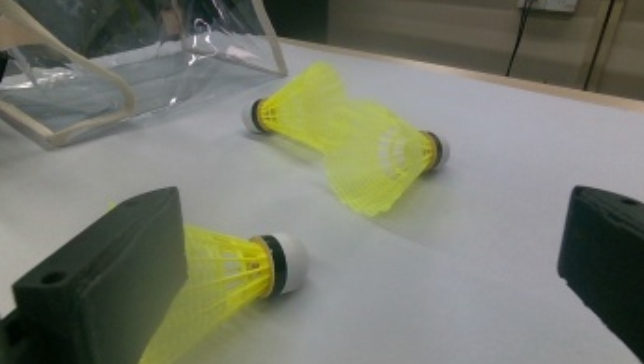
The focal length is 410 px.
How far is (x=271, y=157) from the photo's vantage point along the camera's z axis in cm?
29.4

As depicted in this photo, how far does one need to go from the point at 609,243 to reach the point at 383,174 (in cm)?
17.2

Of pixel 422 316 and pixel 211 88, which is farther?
pixel 211 88

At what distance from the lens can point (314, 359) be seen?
156 mm

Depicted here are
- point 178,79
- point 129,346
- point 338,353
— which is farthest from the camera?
point 178,79

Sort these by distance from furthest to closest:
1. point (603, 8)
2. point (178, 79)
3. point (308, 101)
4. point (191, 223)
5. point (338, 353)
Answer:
point (603, 8) > point (178, 79) > point (308, 101) > point (191, 223) > point (338, 353)

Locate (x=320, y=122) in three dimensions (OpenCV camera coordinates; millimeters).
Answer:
(-1, -46, 313)

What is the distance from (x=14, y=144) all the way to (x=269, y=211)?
0.234 meters

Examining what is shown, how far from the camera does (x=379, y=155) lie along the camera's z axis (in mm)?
250

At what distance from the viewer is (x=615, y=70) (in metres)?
1.195

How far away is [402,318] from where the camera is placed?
0.170 m

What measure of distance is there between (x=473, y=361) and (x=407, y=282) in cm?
4.5

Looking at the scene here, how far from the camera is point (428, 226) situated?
222mm

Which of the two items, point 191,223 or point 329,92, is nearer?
point 191,223

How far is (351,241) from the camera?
0.213m

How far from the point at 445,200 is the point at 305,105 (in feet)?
0.422

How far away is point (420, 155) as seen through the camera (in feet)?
0.774

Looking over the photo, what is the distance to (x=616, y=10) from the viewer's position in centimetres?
112.9

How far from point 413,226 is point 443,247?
0.85 inches

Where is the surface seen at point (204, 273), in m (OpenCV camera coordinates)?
(-0.042, 0.033, 0.148)

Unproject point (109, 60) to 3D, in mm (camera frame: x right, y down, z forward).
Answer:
(-187, -107, 360)

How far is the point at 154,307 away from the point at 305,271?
0.113 metres

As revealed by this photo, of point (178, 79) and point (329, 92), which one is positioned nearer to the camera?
point (329, 92)
